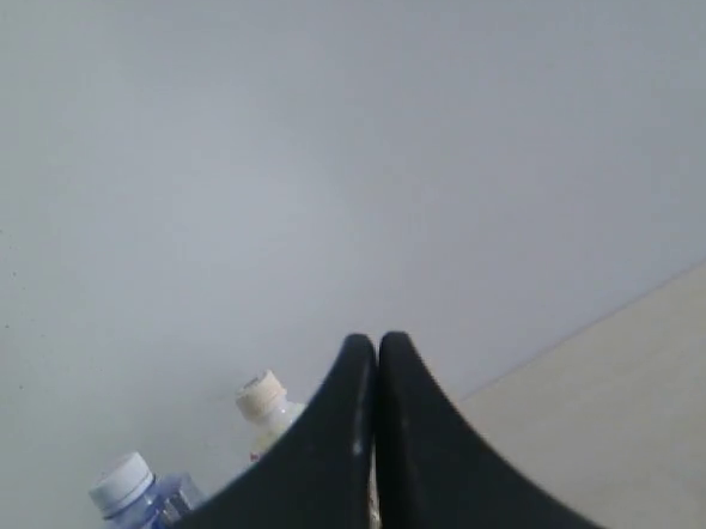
<question>Can you see if the white cap seen at [121, 484] is left of the fingertips? Write 1 for yes and 0 for no.</question>
<answer>1</answer>
<question>How much does the wrist need to advance for the fingertips to be even with the white cap seen at [121, 484]?</question>
<answer>16 cm</answer>
<question>Where does the white cap seen at [121, 484] lie vertically with respect to the gripper's line of approach, according to the wrist camera?</question>
<answer>down: 18 cm</answer>
